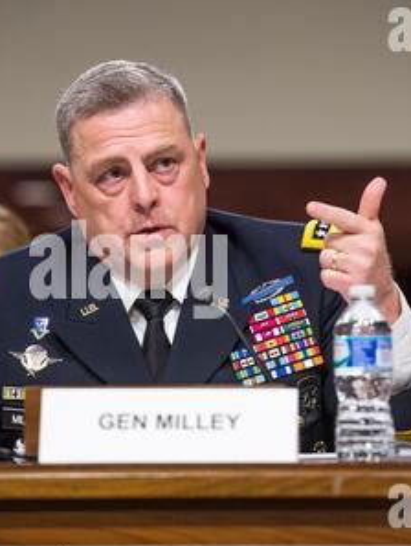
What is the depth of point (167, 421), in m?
3.855
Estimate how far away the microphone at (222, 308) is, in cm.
527.0
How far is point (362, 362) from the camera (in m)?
4.312
